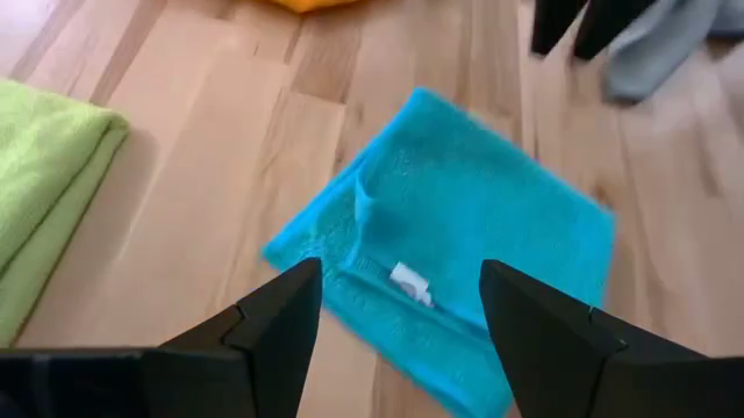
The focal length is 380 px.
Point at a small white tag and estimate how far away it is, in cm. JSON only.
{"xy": [414, 285], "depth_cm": 21.1}
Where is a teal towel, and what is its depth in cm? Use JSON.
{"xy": [443, 202], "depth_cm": 23.7}
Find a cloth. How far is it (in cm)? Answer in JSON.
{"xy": [63, 135], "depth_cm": 18.1}
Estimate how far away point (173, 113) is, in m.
0.22
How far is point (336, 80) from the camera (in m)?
0.26
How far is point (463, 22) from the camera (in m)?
0.32
